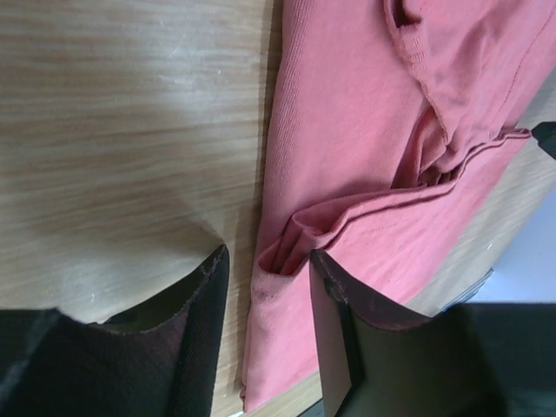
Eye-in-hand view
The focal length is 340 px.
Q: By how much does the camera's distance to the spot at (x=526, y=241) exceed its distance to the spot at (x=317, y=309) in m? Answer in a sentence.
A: The spot at (x=526, y=241) is 0.572 metres farther back.
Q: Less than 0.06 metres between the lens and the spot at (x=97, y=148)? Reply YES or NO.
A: NO
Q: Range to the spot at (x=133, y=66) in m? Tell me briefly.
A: About 0.087 metres.
